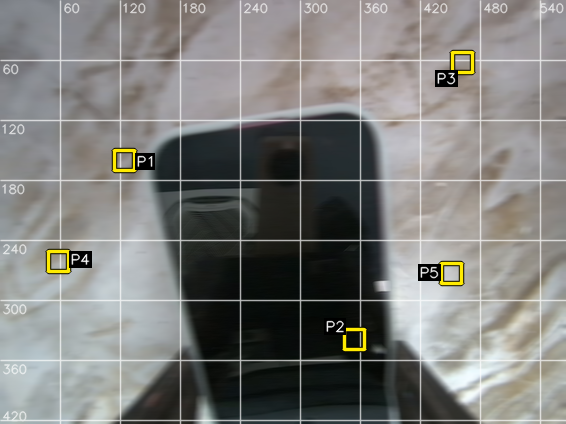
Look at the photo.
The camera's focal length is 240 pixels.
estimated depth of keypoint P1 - 8.7 cm
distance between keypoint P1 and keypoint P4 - 4.5 cm
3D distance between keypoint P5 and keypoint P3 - 7.2 cm
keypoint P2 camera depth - 8.4 cm
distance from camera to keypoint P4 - 9.4 cm
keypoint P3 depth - 7.9 cm
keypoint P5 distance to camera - 9.1 cm
